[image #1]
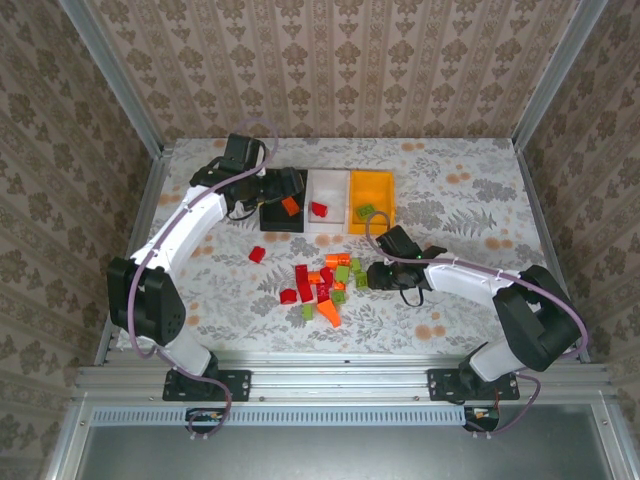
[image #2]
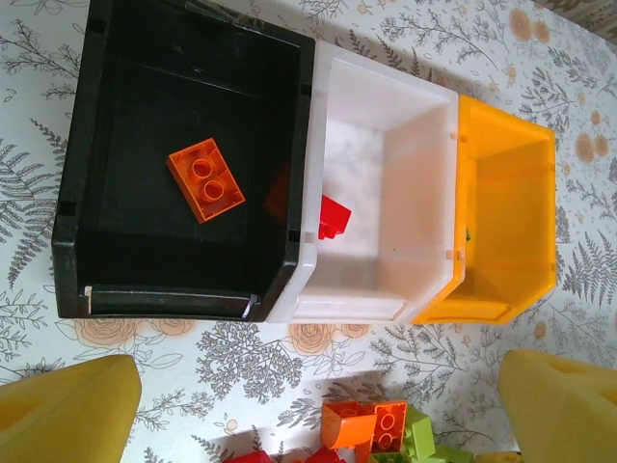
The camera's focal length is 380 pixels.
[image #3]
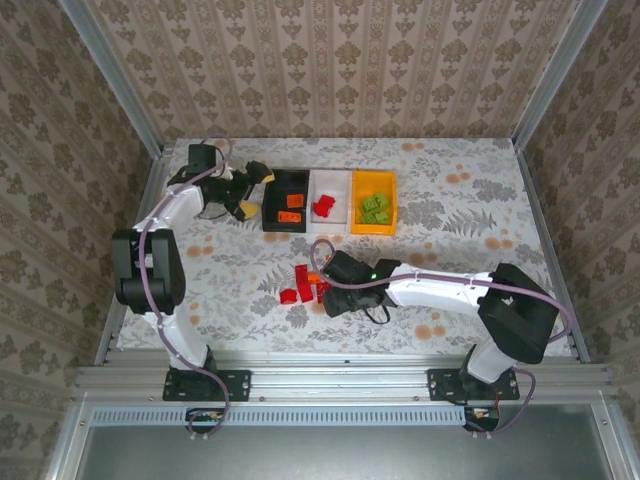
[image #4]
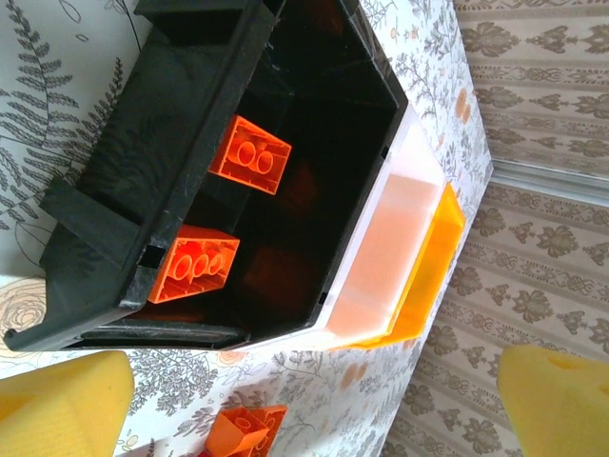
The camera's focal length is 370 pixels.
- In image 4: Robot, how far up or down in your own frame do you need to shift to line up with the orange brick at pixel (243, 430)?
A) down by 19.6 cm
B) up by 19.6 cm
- A)
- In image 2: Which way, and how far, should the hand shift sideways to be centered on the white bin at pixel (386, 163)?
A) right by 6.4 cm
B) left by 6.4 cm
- A)
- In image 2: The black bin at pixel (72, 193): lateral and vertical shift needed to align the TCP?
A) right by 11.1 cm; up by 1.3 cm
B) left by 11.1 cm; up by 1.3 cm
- B)
